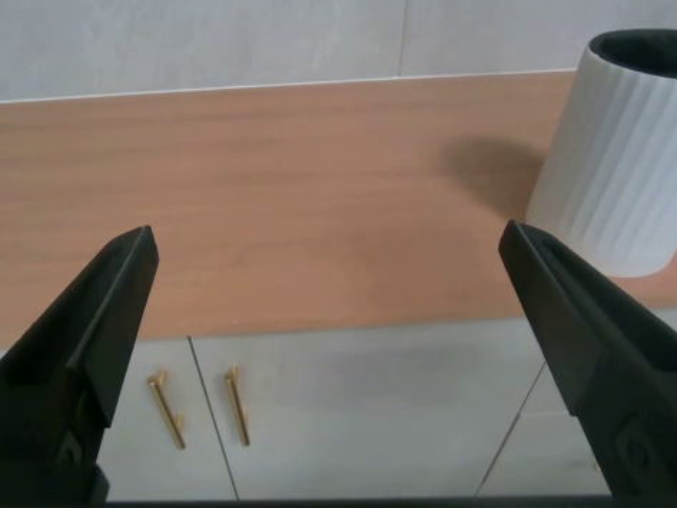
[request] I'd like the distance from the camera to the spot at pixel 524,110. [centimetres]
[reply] About 74.2 cm.
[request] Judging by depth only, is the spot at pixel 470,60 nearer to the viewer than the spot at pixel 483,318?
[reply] No.
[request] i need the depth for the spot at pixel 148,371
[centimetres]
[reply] About 44.3 cm.
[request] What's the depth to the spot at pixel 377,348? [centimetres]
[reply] About 45.2 cm.
